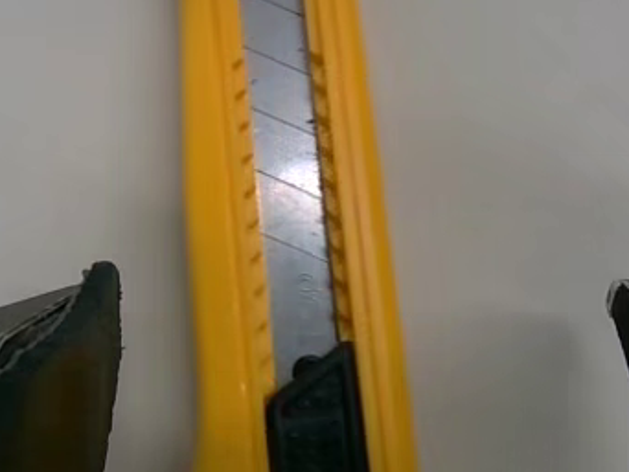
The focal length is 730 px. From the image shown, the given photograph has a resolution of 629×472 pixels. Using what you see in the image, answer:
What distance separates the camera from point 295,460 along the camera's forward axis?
0.09 m

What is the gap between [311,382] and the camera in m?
0.10

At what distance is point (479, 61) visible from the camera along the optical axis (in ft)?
0.39

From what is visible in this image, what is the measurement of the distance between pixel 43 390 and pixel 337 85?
0.197 ft

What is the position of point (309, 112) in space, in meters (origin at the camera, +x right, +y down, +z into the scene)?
(-0.001, -0.018, 0.108)

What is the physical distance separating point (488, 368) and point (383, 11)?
0.195 ft

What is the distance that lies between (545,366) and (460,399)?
0.01 meters

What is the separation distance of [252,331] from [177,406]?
18 millimetres

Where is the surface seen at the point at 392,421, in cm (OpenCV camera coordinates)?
(1.0, 2.5, 9.4)

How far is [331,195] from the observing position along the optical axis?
0.10 m

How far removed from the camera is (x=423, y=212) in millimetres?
110

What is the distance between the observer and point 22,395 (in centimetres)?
6.7

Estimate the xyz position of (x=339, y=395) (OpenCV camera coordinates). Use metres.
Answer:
(0.003, 0.021, 0.095)

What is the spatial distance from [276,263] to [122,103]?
0.04 m

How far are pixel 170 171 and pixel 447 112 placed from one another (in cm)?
4.5

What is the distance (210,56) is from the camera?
10.9cm

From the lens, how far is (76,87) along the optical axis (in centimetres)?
11.8

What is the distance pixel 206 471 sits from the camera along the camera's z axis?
0.09m
